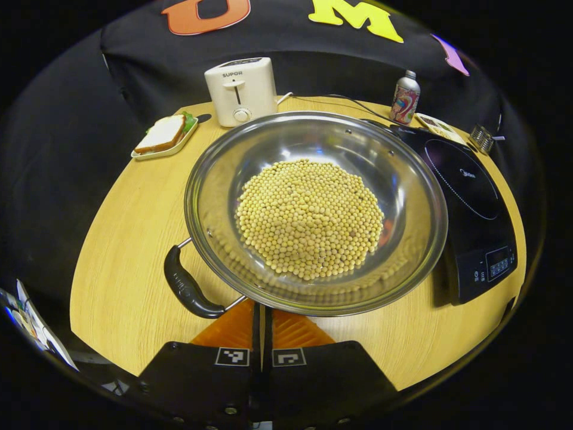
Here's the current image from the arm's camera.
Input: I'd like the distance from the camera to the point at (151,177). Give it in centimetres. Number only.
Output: 27.7
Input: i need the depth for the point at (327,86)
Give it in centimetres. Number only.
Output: 48.2
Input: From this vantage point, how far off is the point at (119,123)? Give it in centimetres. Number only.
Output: 40.1
